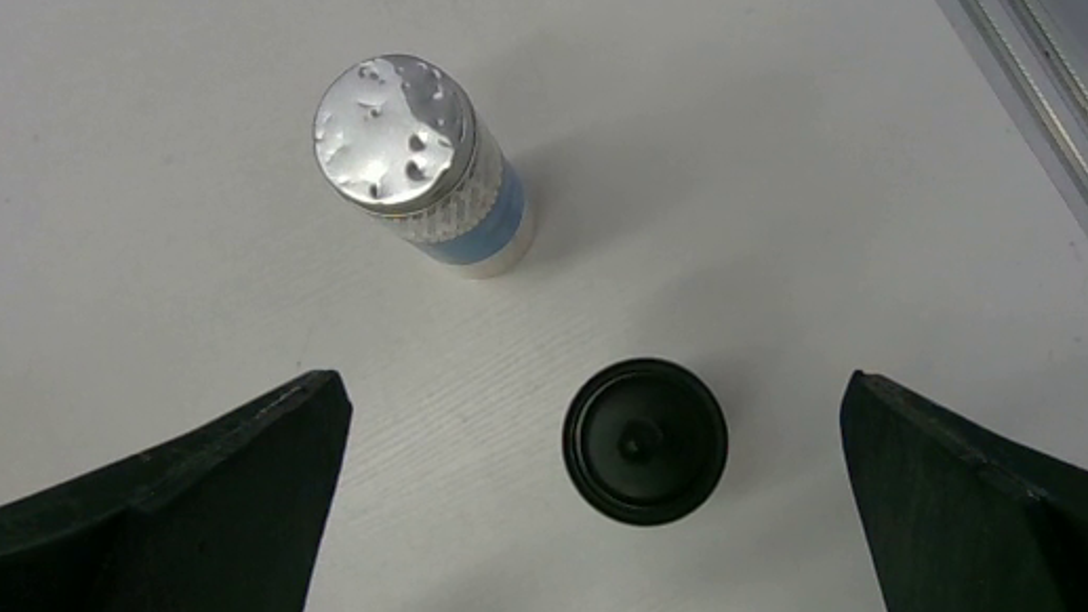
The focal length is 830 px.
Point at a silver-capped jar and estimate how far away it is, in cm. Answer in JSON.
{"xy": [407, 150], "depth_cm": 28.9}
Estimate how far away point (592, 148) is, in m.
0.438
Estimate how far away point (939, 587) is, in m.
0.104
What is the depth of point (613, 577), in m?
0.397
